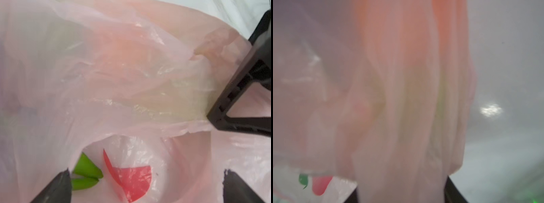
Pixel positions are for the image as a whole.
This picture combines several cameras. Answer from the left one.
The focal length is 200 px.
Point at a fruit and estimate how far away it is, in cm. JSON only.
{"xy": [85, 171], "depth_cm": 16.6}
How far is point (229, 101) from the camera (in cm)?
13.2
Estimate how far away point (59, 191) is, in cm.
8.3
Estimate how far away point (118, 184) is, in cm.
16.6
